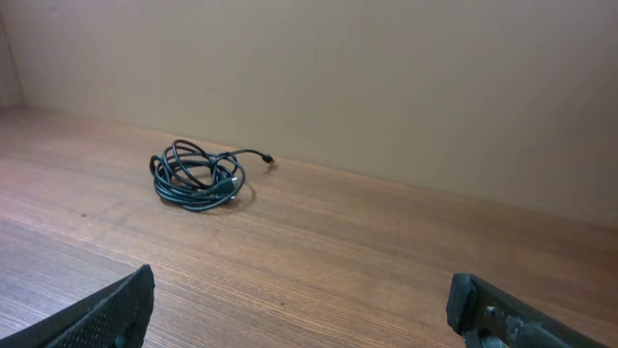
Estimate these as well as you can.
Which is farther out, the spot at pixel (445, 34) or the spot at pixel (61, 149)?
The spot at pixel (61, 149)
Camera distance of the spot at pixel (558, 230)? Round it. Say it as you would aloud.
Fifty-one centimetres
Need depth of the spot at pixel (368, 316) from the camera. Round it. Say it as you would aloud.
Thirty-two centimetres
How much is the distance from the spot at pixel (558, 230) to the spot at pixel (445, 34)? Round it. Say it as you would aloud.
Thirty-seven centimetres
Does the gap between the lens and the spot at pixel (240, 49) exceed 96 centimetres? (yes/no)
No
